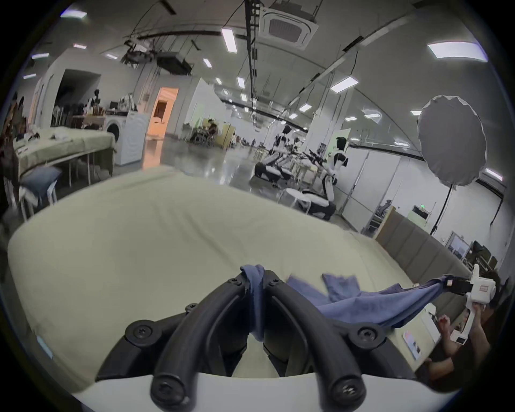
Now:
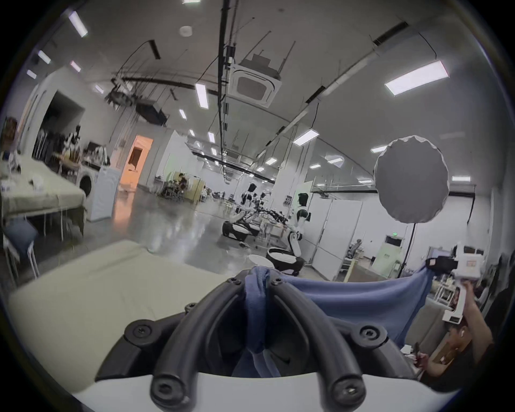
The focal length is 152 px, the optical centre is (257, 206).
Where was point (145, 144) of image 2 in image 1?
[170, 96]
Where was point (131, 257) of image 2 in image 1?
[166, 177]
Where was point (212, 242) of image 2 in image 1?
[245, 181]
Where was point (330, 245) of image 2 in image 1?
[362, 197]
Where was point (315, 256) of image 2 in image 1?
[346, 205]
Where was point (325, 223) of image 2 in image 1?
[358, 177]
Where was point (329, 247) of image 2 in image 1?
[361, 199]
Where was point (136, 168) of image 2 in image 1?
[162, 119]
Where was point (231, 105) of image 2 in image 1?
[260, 50]
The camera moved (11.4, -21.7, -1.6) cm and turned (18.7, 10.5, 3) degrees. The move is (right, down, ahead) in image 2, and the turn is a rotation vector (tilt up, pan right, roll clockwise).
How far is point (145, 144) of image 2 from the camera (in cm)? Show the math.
Match in image 1: (170, 96)
Lens distortion: too large to triangulate
Estimated depth ≈ 581.4 cm
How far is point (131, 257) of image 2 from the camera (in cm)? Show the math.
Match in image 1: (166, 177)
Lens distortion: too large to triangulate
Estimated depth ≈ 70.8 cm
